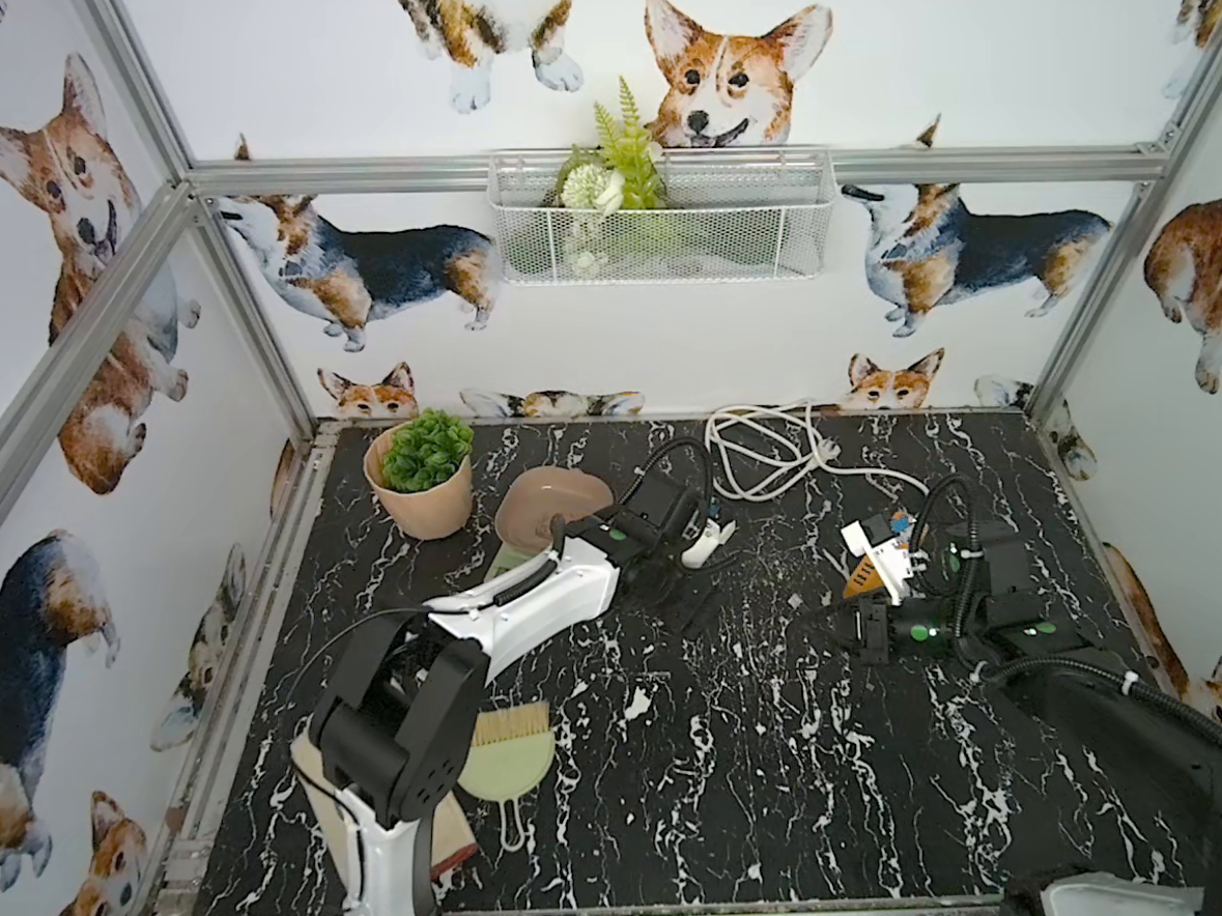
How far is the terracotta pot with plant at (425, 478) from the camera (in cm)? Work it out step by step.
Actual span ≈ 13.5 cm
Edges: (378, 501), (472, 454)
Span in pixels = √((472 − 378)² + (501 − 454)²) = 105 px
Focal length ≈ 770 px
Distance = focal length × actual span ÷ span in pixels = 770 × 13.5 ÷ 105 = 99.0 cm
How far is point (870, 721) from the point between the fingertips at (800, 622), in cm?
20.1
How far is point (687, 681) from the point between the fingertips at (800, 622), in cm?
20.2
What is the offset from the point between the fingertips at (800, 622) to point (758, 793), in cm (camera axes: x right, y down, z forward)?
-3.8, 20.0, 4.9
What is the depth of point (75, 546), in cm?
74.9
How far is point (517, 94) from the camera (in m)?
0.888
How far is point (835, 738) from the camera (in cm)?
90.4
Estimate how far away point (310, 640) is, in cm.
99.7
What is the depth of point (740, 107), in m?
0.915
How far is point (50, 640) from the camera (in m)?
0.718
